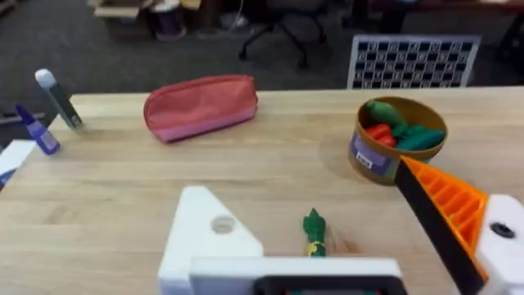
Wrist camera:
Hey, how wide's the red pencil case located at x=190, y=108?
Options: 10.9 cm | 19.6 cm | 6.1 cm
10.9 cm
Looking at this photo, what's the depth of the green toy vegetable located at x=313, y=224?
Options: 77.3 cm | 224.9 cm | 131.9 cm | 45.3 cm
45.3 cm
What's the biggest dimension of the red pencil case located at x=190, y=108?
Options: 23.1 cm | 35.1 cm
23.1 cm
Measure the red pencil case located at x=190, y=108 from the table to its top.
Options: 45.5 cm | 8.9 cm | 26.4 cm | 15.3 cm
8.9 cm
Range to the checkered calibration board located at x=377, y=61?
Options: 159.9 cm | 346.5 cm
159.9 cm
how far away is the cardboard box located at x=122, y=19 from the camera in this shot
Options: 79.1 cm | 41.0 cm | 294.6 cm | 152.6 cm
294.6 cm
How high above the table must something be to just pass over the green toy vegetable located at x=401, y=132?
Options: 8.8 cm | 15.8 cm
8.8 cm
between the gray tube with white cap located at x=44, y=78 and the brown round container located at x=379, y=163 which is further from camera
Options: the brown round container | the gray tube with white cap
the gray tube with white cap
